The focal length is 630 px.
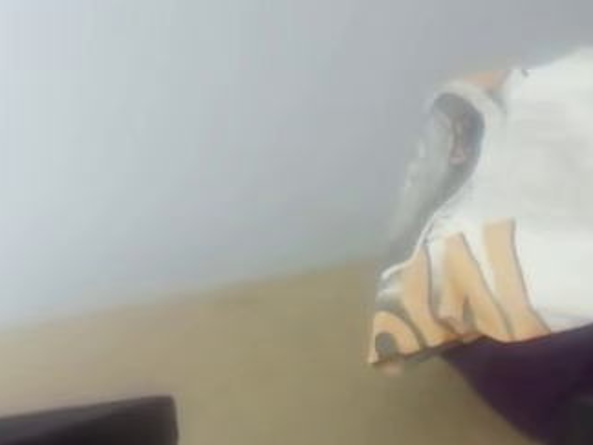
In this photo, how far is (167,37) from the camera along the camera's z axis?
0.62 meters

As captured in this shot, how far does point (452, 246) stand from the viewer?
11.89 inches

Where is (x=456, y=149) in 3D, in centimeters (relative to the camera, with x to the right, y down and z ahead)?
(9.0, -4.2, 34.6)

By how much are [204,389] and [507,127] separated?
0.25 m

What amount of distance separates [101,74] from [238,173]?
18.1cm

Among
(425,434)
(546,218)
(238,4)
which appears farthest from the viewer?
(238,4)

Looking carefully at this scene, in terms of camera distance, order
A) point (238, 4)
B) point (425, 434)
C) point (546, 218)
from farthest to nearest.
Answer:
point (238, 4) → point (425, 434) → point (546, 218)

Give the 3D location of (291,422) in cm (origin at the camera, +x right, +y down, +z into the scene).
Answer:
(-0.4, 11.4, 34.8)

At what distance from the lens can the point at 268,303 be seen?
1.718 feet

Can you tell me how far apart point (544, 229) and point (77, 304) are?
0.57m

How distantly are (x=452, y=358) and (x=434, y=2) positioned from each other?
1.398ft

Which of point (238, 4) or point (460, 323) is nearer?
point (460, 323)

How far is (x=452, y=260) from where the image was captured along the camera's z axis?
0.982 ft

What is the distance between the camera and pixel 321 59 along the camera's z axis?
2.063 ft

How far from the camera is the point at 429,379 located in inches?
14.16

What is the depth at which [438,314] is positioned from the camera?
0.988 ft

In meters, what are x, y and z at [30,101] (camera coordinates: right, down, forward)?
(-0.288, -0.131, 0.626)

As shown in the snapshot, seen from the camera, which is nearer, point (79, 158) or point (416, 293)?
point (416, 293)

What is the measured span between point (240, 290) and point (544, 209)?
13.23 inches

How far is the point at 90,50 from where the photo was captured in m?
0.61

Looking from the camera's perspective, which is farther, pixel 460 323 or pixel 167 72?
pixel 167 72

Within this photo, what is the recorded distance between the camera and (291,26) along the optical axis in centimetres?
61.8

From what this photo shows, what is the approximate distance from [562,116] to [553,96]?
0.067 ft
